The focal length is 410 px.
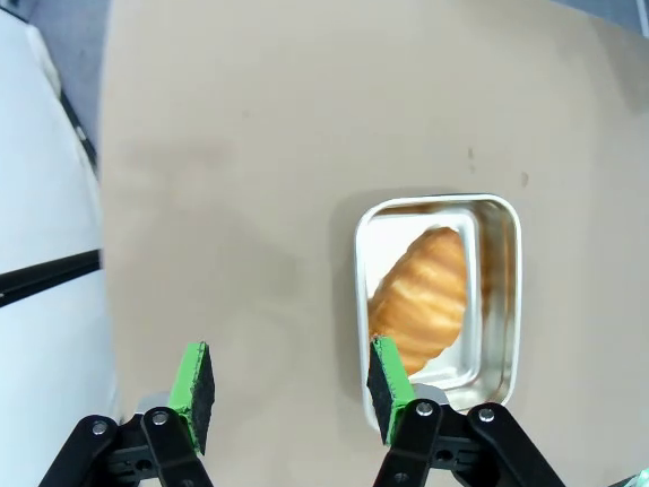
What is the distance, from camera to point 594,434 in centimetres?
38.3

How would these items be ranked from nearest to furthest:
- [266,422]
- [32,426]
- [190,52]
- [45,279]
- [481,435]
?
[481,435] < [190,52] < [266,422] < [45,279] < [32,426]

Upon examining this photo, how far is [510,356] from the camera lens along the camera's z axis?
0.999 feet

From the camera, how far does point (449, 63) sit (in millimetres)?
322

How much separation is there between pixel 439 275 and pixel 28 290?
0.558 meters

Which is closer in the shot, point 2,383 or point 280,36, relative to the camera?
point 280,36

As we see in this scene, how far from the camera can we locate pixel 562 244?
350mm

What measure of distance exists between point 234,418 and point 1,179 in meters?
0.781

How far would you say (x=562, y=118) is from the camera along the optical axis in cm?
33.6

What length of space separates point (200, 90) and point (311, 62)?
0.093m

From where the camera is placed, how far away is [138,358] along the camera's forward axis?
332 millimetres

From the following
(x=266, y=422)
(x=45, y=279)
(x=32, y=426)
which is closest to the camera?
(x=266, y=422)

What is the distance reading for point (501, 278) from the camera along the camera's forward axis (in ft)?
1.028

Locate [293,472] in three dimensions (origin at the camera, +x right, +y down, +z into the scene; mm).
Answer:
(-28, 223, 357)

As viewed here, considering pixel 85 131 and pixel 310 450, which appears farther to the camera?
pixel 85 131

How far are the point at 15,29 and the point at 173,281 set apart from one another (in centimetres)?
127.2

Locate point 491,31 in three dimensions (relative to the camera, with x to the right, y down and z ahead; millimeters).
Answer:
(154, -195, 321)

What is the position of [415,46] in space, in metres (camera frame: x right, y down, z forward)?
(0.079, -0.168, 0.318)

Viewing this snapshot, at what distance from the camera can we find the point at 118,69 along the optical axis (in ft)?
0.987

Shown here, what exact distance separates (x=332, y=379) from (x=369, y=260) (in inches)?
4.32

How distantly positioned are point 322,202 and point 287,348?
126mm

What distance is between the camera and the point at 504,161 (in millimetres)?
336

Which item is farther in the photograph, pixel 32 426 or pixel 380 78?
pixel 32 426
